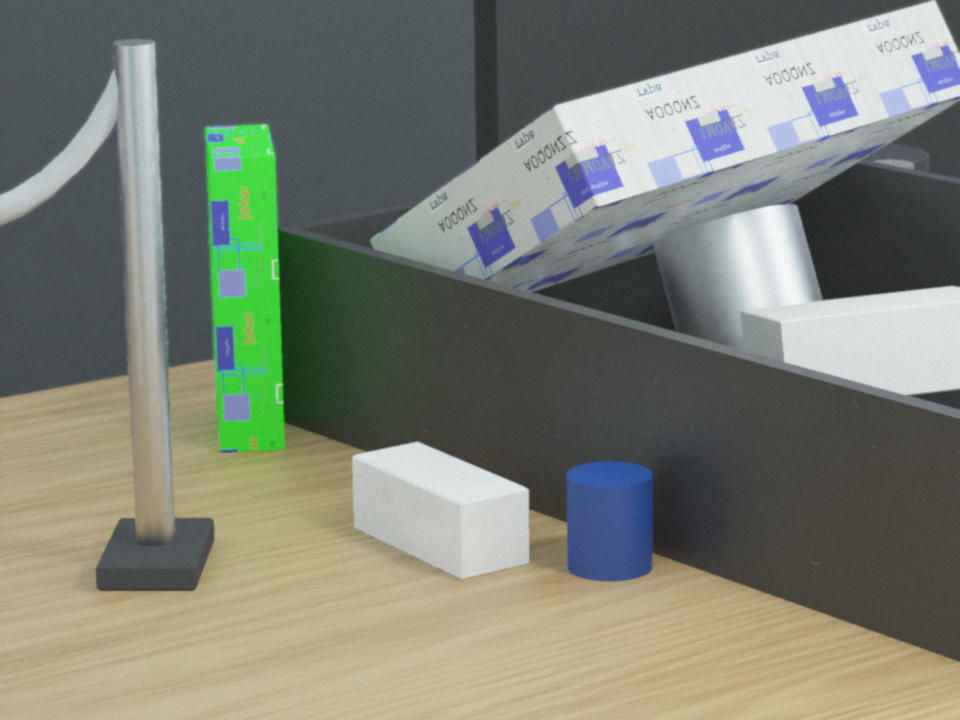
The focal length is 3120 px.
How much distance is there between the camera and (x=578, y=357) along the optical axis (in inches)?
65.47

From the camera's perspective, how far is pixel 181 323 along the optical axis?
5.147m

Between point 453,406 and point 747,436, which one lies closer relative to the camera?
point 747,436

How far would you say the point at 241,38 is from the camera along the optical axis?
511.2cm

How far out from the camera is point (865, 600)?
1527 mm

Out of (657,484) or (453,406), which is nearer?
(657,484)

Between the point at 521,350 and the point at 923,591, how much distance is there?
303mm

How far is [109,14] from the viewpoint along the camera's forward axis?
493.9 cm

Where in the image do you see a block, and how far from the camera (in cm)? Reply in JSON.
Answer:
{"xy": [441, 510], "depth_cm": 161.2}

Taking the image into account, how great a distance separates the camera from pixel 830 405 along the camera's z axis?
4.990 feet

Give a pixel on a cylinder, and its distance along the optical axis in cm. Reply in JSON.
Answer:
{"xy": [609, 521], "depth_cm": 159.4}

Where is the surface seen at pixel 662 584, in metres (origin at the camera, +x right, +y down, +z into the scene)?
(0.094, 0.115, 1.597)

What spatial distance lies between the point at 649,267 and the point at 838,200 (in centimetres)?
13.1

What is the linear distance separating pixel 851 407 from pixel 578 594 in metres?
0.178

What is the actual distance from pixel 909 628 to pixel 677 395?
18.4cm

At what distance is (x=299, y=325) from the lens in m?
1.859

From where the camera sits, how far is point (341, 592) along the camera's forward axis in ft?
5.225

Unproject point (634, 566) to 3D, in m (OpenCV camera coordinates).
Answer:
(0.080, 0.106, 1.604)
